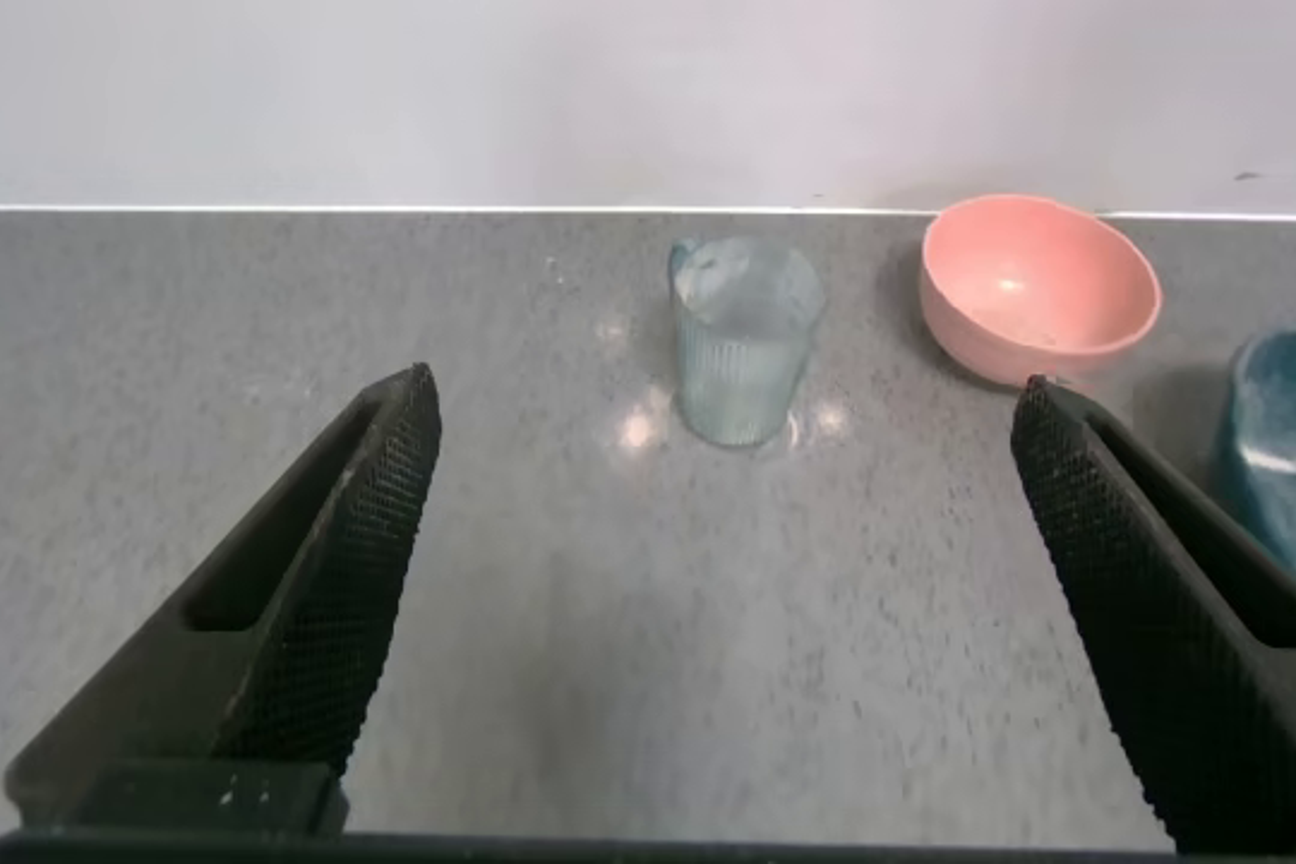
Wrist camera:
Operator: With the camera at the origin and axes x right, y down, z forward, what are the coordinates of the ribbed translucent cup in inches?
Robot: [2.1, -2.9, 17.6]
